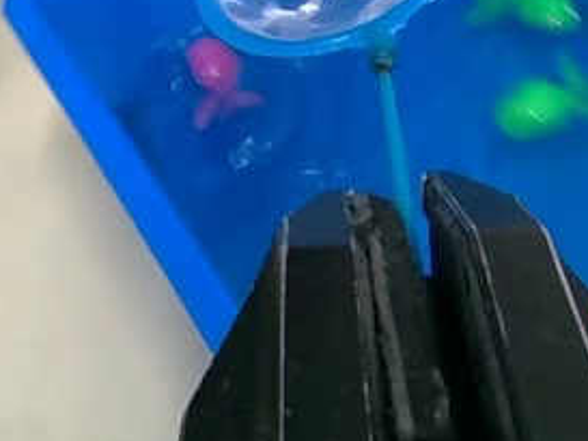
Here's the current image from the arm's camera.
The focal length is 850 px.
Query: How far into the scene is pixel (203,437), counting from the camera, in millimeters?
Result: 63
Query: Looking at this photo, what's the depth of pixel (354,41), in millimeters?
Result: 173
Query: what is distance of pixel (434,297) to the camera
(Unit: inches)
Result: 3
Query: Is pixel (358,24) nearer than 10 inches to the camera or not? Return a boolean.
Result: True
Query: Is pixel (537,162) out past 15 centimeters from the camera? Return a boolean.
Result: True
